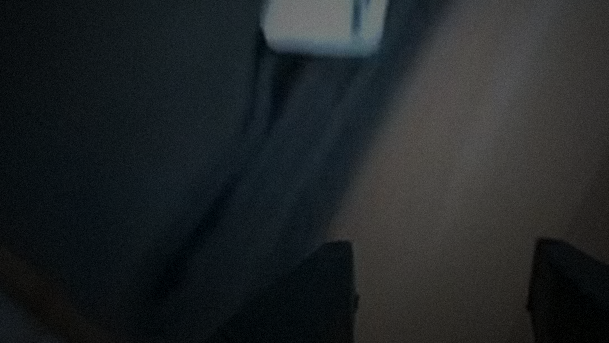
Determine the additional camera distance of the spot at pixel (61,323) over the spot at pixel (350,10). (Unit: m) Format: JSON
{"value_m": 0.037}
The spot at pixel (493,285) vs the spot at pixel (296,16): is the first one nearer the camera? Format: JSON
{"value": true}
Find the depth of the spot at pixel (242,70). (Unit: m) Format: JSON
{"value_m": 0.219}
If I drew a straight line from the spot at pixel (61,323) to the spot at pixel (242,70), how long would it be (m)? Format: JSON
{"value_m": 0.107}
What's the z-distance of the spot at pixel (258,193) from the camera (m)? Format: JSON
{"value_m": 0.206}
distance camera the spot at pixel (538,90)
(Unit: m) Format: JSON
{"value_m": 0.198}
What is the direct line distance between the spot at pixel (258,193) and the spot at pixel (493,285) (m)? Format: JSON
{"value_m": 0.069}
